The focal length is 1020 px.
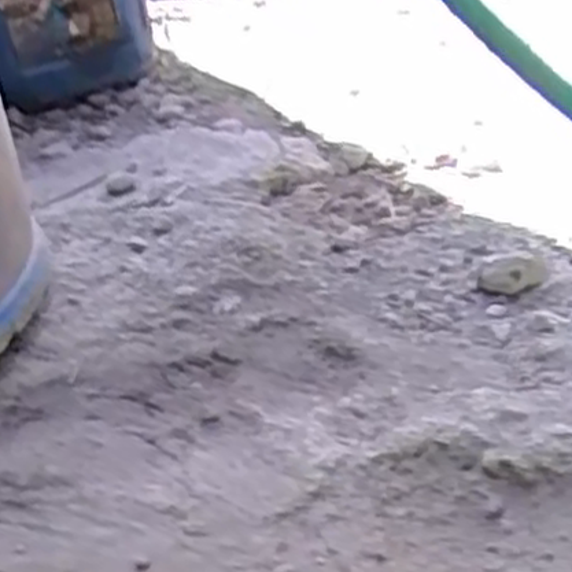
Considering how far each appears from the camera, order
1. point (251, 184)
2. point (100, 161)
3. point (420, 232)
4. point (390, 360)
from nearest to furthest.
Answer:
point (390, 360)
point (420, 232)
point (251, 184)
point (100, 161)

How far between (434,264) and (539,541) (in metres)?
0.377

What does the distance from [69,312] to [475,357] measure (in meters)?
0.383

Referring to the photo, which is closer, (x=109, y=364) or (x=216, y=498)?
(x=216, y=498)

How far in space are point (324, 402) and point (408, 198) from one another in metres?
0.479

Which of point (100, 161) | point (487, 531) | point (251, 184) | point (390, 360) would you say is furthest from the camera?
point (100, 161)

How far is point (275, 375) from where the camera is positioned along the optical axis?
850 millimetres

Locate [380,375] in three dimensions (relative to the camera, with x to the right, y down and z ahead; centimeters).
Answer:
(7.7, 7.3, 82.1)

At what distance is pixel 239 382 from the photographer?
0.847 metres

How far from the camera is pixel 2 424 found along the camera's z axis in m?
0.822

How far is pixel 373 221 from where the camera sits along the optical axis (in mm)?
1204

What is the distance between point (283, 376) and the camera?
84.4 centimetres

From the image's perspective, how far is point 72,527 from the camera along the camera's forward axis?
2.327 ft

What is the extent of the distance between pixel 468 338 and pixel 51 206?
61.0 cm

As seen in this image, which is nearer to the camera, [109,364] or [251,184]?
[109,364]

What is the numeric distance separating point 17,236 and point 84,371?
0.145m

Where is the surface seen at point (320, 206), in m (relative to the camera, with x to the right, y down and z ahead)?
(0.043, -0.096, 1.260)

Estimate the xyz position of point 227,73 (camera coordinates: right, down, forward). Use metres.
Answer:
(-0.104, -0.383, 1.909)

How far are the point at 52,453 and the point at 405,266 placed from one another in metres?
0.392

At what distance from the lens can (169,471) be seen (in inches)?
29.56

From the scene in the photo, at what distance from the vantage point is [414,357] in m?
0.840

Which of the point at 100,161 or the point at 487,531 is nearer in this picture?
the point at 487,531

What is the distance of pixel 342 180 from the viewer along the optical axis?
1.313m
